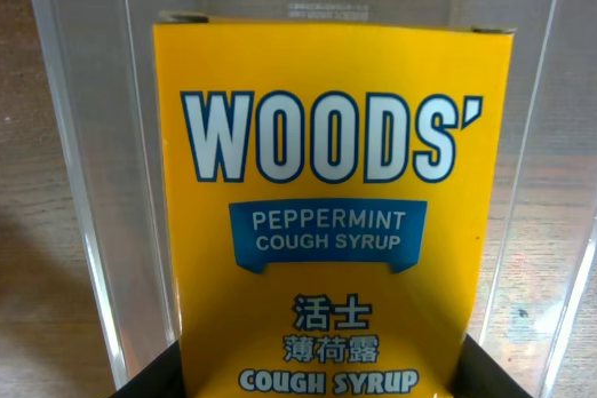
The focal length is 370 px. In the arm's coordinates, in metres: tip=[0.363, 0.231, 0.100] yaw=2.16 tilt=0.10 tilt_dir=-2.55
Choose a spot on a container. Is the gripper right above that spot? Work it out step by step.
Container: pixel (590, 44)
Going straight down, the gripper lands at: (305, 204)
Offset right in the picture ≈ 0.133 m
Offset up in the picture ≈ 0.080 m
Picture right, in the arm's axes = (cos(yaw), sin(yaw)) = (cos(2.16), sin(2.16)) = (-0.556, 0.831)
Picture up, in the arm's axes = (-sin(yaw), cos(yaw)) = (-0.831, -0.556)
Move = offset right × picture right + offset up × picture up = 0.133 × (-0.556, 0.831) + 0.080 × (-0.831, -0.556) = (-0.140, 0.066) m
New position = tip + move = (0.363, 0.231) + (-0.140, 0.066) = (0.223, 0.297) m
Distance to move = √((-0.140)² + 0.066²) = 0.155 m
Lined up (within 0.02 m)? 0.155 ≥ 0.02, so no
